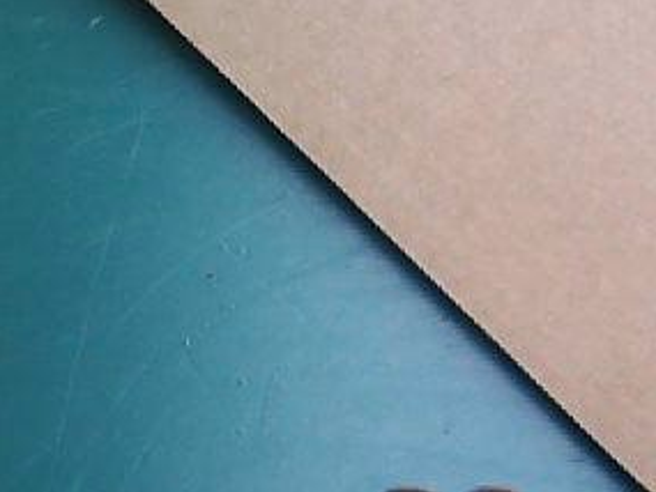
What distance separates the surface at column 521, row 329 from the camera (mm)?
=> 224 millimeters
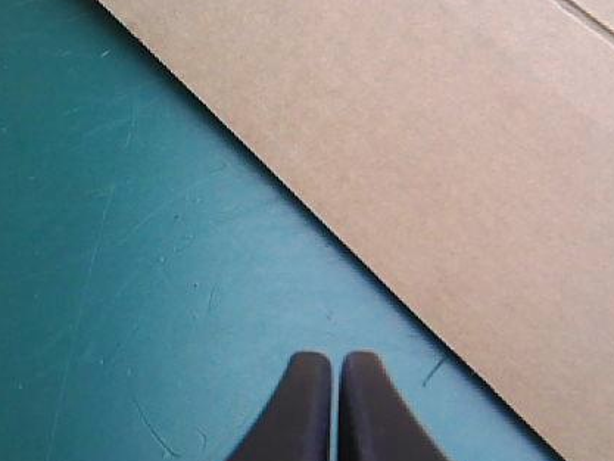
What distance separates the surface at column 53, row 149 from the camera (mm)?
=> 246 millimeters
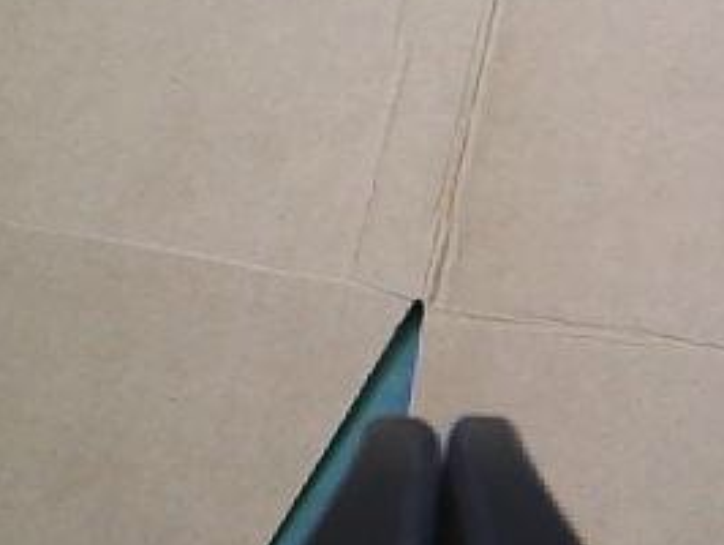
What distance separates the surface at column 265, row 91 from the camera (mm)?
=> 299 millimeters
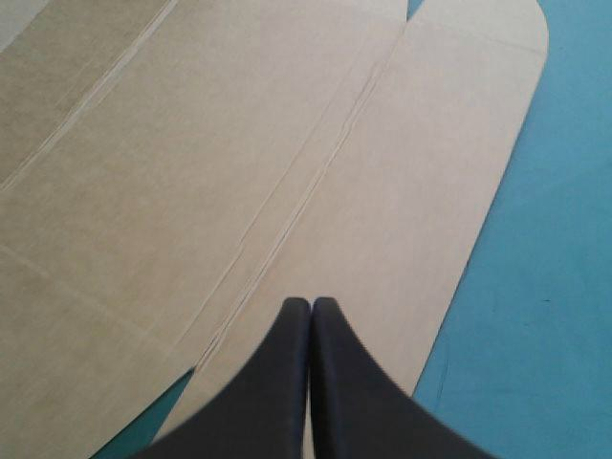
What distance separates the surface at column 279, row 442 from the camera (mm)?
=> 62 millimeters
